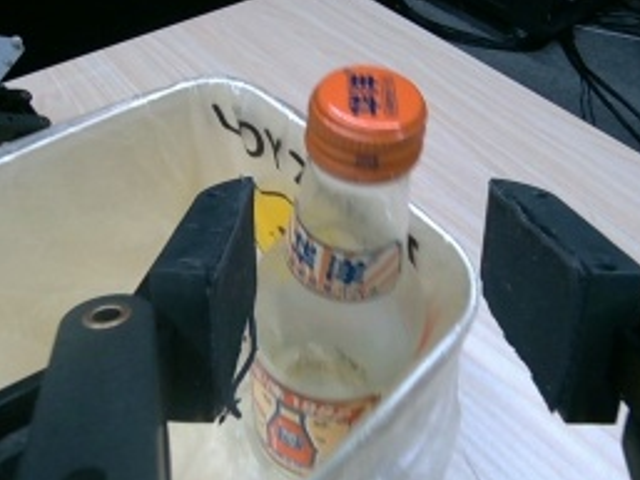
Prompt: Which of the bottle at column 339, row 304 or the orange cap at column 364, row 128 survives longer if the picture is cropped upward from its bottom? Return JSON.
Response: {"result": "the orange cap"}

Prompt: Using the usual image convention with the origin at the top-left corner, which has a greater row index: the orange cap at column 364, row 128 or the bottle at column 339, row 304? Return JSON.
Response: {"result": "the bottle"}

